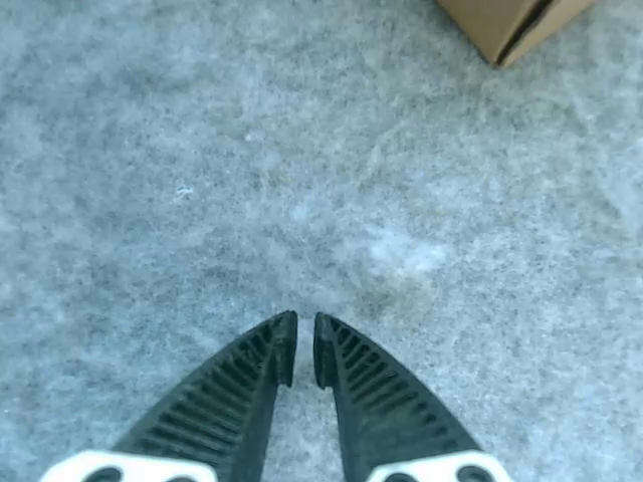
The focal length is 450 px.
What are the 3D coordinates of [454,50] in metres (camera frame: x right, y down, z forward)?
(0.039, -0.062, 0.147)

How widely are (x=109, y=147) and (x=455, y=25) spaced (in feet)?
0.39

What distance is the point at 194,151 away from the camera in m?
0.14

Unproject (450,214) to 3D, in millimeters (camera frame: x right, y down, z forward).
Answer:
(36, -8, 139)

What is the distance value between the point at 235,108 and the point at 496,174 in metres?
0.09

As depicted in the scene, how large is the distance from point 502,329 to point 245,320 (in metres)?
0.08

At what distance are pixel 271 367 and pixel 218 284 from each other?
1.64 inches

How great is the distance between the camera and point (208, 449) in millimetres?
82

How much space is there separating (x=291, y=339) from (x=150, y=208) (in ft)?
0.21

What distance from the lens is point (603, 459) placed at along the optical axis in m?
0.13

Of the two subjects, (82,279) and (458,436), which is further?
(82,279)

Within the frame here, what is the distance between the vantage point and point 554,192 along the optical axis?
139 millimetres

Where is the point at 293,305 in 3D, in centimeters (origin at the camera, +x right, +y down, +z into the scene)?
(-1.2, 1.9, 13.6)

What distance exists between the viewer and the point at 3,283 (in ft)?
0.45

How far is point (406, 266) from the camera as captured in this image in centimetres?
13.7

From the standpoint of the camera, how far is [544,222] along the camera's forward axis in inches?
5.44

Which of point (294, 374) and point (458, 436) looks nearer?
point (458, 436)

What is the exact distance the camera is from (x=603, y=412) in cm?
13.0

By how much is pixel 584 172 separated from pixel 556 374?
0.06m

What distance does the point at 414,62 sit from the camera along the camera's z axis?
14.6 centimetres

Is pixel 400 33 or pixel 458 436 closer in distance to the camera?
pixel 458 436
